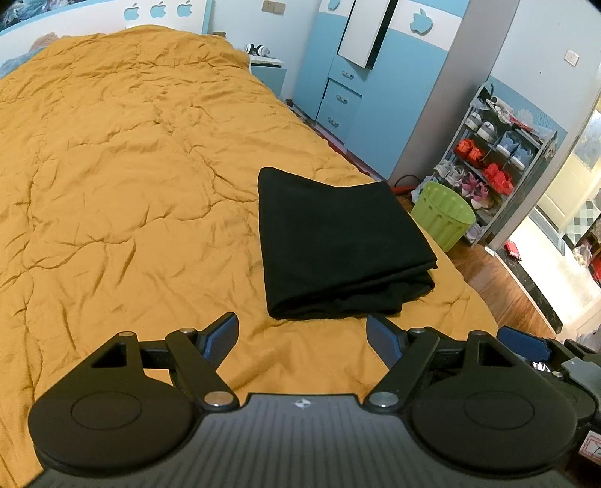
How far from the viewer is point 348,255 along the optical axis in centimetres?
33.6

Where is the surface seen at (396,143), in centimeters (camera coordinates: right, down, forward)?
(51.4, -57.1, 137.4)

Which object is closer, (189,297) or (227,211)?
(189,297)

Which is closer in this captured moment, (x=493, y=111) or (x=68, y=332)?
(x=68, y=332)

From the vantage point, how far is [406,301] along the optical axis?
32.2cm

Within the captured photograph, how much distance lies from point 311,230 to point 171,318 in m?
0.199

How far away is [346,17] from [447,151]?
3.504ft

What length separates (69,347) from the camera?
0.626ft

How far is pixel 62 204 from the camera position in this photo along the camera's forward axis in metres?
0.313

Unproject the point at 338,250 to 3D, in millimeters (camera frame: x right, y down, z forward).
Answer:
(46, 0, 340)

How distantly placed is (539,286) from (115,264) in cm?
221.8

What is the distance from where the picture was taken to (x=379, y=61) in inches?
48.94

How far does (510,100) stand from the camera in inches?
40.59

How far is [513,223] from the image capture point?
1.309 meters

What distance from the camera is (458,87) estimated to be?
43.76 inches

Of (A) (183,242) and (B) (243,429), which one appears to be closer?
(B) (243,429)

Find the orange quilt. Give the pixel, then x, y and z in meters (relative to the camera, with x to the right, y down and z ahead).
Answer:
[113,180], at (-0.303, -0.112, 0.370)

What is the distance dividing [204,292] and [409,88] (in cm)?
139.7
